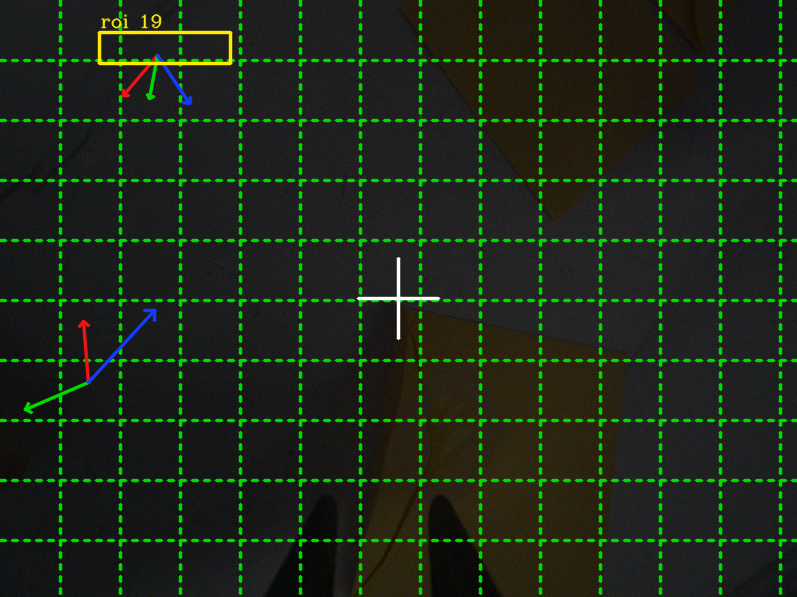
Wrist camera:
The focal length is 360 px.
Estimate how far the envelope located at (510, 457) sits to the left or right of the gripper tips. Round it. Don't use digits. Two inches to the right.
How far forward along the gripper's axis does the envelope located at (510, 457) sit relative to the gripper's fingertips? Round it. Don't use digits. Two inches.
